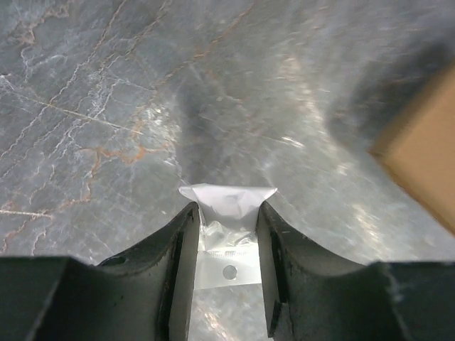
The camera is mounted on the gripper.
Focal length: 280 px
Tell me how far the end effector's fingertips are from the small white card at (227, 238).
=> 1.9 centimeters
